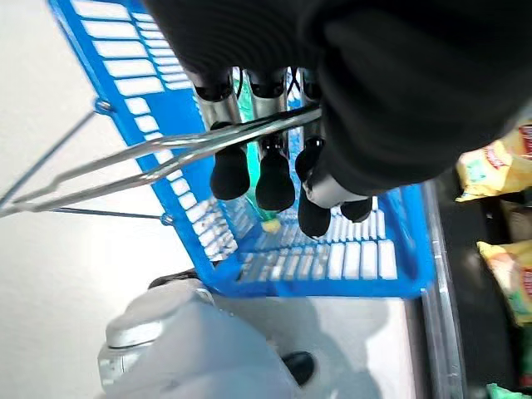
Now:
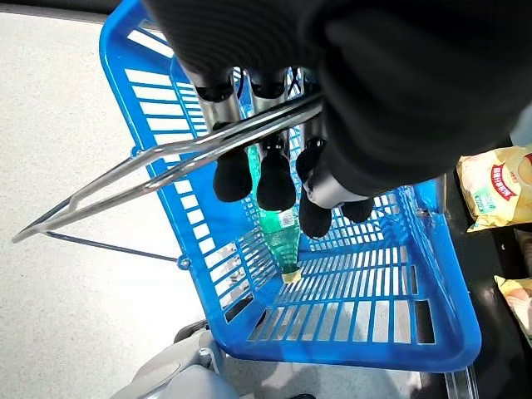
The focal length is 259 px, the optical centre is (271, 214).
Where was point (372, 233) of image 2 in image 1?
hidden
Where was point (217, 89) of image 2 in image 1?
on the gripper
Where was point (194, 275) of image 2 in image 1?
[177, 229]
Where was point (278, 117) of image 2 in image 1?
moved
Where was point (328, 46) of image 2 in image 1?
on the gripper
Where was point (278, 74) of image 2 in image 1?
on the gripper
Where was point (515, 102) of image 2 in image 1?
on the gripper
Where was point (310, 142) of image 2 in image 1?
on the gripper
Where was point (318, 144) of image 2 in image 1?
on the gripper
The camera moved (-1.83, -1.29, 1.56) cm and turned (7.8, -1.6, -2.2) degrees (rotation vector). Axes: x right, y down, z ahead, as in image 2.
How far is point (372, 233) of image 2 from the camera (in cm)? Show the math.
In image 1: hidden, so can't triangulate
Depth: about 41.1 cm
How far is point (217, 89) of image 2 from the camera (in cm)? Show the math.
In image 1: it moves with the camera, so can't triangulate
Depth: about 10.2 cm
